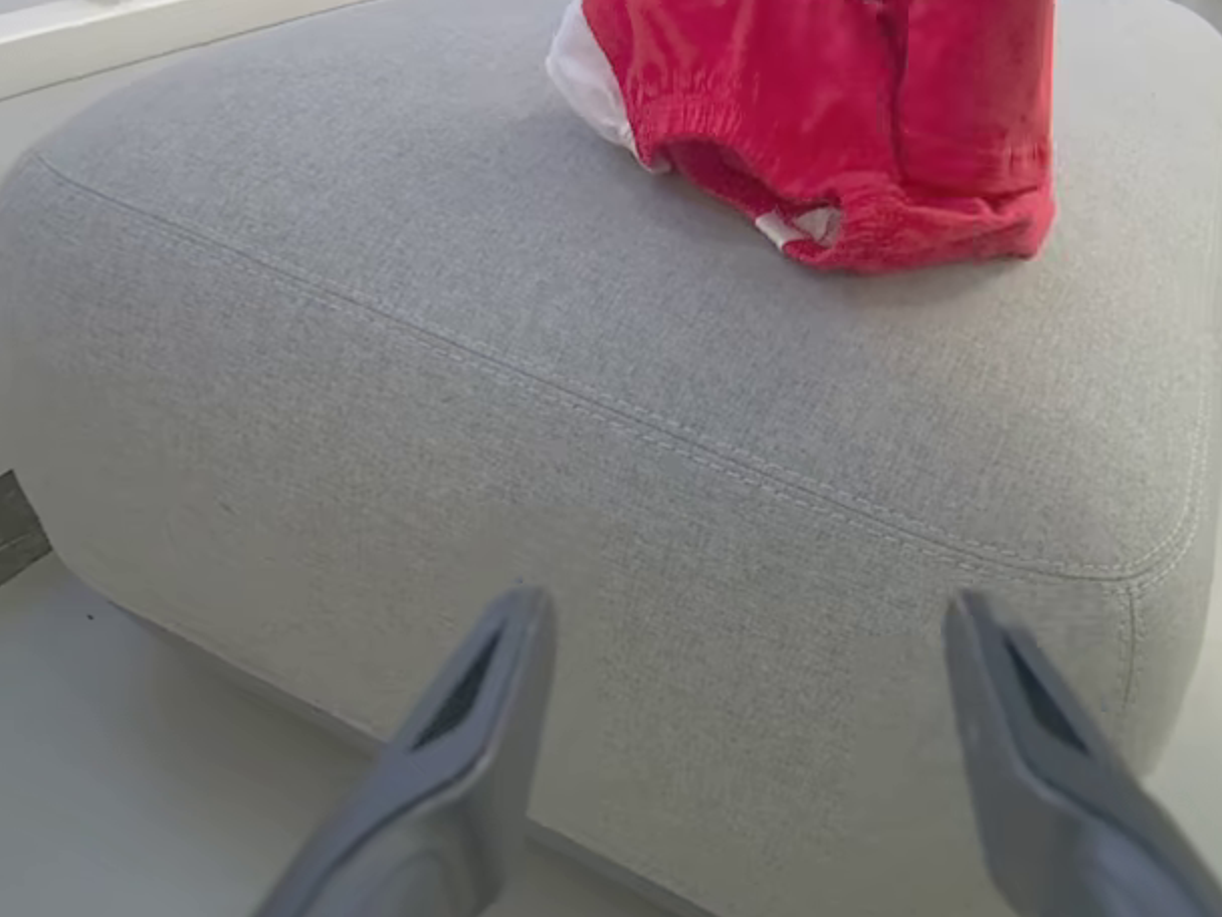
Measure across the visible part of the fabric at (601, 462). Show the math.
True span ~ 51.9 cm
Edges: (6, 444), (1212, 482)
Span in pixels = sqrt((1212 - 6)**2 + (482 - 444)**2) = 1207 px
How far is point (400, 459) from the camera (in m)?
0.36
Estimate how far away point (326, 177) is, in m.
0.38
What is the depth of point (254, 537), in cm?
40.1
